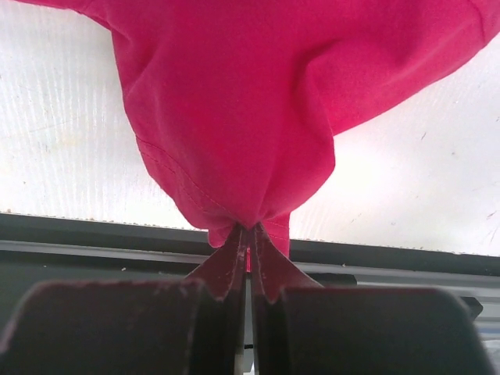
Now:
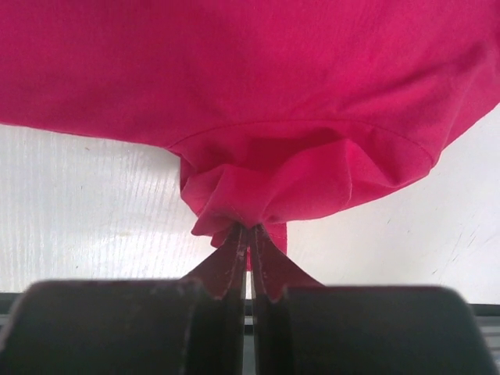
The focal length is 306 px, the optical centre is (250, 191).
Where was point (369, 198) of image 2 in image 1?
[385, 85]
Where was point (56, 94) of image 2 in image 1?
out of view
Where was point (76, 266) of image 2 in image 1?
[24, 183]
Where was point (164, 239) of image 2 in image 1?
[120, 151]
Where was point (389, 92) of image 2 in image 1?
out of view
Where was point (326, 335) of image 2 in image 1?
on the gripper
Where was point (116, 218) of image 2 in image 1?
[55, 120]
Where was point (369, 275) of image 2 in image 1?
[398, 212]
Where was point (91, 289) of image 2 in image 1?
on the gripper
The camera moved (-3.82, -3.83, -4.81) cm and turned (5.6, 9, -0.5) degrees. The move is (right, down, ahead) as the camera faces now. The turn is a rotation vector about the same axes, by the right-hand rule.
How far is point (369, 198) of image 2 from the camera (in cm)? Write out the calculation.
In image 1: (385, 85)
Lens distortion: small
Without the rotation = (385, 85) rotated by (-5.6, -9, 0.5) degrees = (329, 123)
Parallax in y = 123 - 198 = -75 px
Pixels from centre = 123 - 191 = -68 px
Depth = (focal length · move down - pixels from centre · move ahead) / parallax = (306 · (-3.83) - (-68) · (-4.81)) / (-75) = (-1171.98 - 327.08) / (-75) = -1499.06 / (-75) = 20.0 cm
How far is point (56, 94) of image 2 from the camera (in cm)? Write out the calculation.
In image 1: out of view, so can't triangulate
Estimated depth ≈ 14.5 cm
